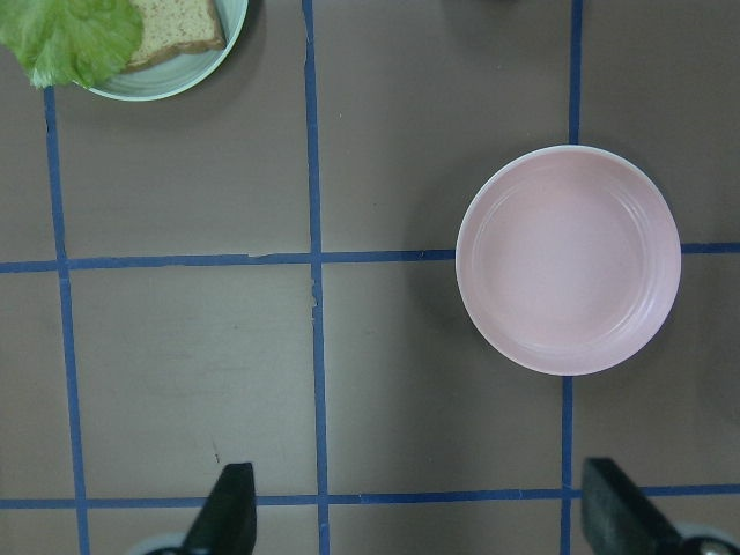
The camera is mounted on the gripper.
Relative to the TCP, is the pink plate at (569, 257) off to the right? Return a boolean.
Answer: true
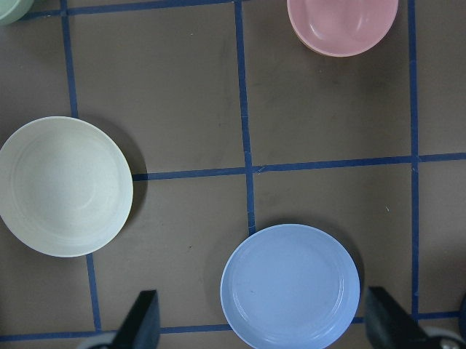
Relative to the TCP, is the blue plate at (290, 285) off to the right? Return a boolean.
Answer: true
